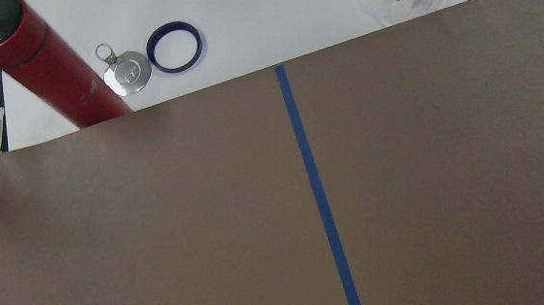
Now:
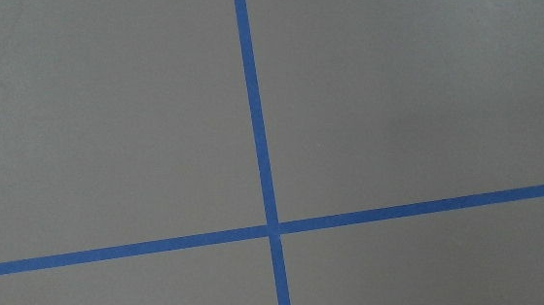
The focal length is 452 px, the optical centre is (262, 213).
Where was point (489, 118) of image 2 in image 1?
out of view
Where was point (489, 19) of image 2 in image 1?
out of view
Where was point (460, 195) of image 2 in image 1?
out of view
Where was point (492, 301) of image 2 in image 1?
out of view
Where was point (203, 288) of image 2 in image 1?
out of view
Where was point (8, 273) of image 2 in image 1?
out of view
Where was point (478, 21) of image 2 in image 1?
out of view
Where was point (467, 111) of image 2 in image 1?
out of view
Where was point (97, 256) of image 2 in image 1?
out of view
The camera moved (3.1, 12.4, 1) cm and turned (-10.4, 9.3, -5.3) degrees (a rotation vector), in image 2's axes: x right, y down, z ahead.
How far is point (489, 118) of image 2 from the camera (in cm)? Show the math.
Same point in image 1: out of view, so can't triangulate
Estimated depth ~ 39.3 cm
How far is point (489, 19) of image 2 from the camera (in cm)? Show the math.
Same point in image 1: out of view, so can't triangulate
Estimated depth ~ 39.9 cm
